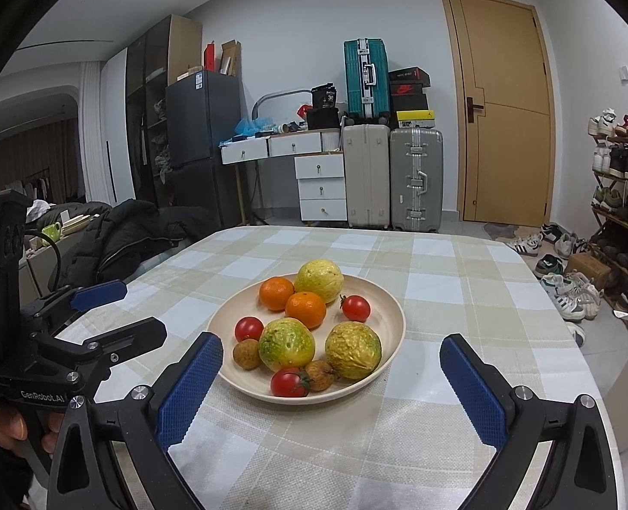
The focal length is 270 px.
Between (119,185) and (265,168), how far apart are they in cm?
202.2

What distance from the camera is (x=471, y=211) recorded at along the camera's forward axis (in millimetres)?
2138

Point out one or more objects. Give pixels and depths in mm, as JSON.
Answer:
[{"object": "plate", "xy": [390, 310], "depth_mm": 284}]

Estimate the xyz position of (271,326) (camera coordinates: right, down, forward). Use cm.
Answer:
(-3.9, 6.4, 23.0)

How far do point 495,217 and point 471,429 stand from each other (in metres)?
2.556

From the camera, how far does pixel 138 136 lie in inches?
90.07

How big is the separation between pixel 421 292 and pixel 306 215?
1830mm

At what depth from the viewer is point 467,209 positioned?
214.0cm

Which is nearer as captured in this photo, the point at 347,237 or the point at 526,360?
the point at 526,360

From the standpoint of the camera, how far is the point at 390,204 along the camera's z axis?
1.872 metres

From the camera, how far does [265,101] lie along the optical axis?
6.990 ft

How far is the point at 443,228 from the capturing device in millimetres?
2021

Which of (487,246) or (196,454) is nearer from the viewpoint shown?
(196,454)

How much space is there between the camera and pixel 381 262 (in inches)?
17.22

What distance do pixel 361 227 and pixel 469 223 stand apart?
104.0 centimetres

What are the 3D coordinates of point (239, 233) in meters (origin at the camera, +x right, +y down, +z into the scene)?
(-0.197, -0.056, 0.676)

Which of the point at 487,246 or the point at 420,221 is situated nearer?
the point at 487,246

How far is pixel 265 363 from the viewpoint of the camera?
0.221 metres
